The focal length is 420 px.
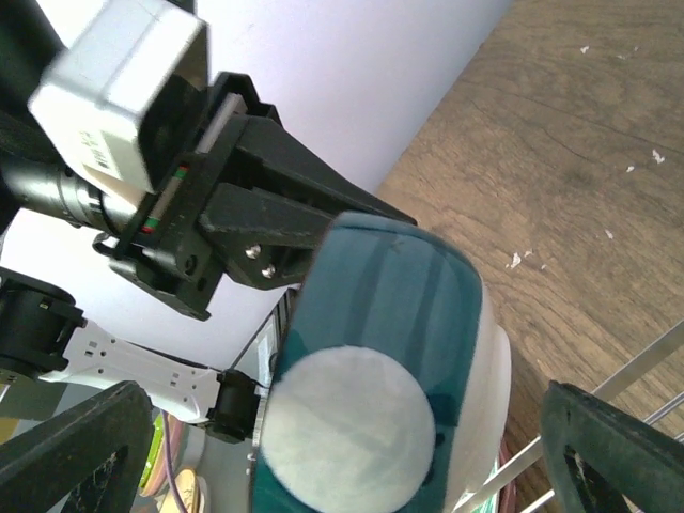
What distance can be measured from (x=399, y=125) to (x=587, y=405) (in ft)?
2.358

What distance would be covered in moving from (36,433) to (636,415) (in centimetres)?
32.7

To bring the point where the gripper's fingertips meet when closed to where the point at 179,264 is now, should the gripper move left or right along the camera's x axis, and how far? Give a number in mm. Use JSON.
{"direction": "left", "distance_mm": 59}

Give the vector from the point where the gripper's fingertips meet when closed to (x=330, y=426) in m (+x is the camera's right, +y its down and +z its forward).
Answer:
(-0.004, 0.006, 0.003)

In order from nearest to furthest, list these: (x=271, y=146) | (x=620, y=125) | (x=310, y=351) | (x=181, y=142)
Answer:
(x=310, y=351), (x=181, y=142), (x=271, y=146), (x=620, y=125)

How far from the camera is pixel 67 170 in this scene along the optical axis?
184 millimetres

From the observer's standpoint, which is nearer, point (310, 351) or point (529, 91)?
point (310, 351)

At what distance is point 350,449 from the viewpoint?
97mm

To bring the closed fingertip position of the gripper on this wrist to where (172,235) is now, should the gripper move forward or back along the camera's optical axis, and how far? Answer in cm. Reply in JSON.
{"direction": "forward", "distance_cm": 5.4}

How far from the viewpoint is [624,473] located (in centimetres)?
6.7

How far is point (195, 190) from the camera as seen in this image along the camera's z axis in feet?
0.512

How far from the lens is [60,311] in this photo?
0.430 m

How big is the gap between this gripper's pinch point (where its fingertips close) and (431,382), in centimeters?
2.2

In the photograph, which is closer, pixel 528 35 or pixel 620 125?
pixel 620 125

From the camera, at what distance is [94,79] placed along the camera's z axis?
0.325 ft

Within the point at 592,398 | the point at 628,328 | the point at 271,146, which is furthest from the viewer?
the point at 628,328

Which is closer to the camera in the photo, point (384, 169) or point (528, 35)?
point (528, 35)

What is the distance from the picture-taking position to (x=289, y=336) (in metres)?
0.104

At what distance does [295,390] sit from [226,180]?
0.313 feet

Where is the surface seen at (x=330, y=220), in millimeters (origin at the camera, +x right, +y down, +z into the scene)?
(-3, -13, 157)

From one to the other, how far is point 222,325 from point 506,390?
2.795ft

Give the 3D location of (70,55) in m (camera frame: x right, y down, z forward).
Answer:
(-0.065, -0.049, 0.100)

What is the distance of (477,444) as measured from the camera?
112mm

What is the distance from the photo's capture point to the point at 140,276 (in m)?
0.153

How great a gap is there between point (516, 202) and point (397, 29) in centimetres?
39.1

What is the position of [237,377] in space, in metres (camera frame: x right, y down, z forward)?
(-0.144, 0.171, 0.587)
